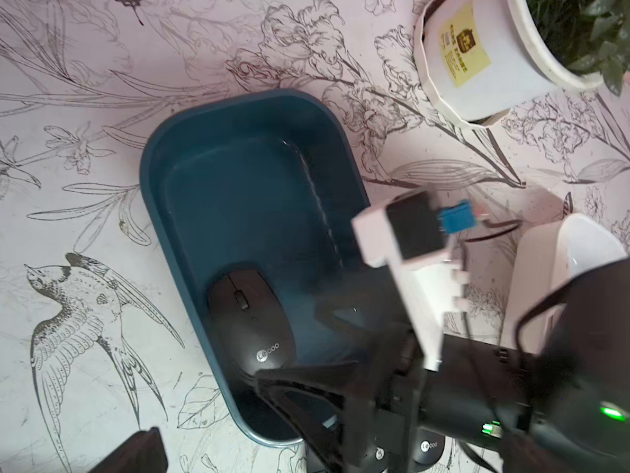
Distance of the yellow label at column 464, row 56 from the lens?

14.5 inches or so.

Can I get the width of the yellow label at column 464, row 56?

Looks like 1.6 inches.

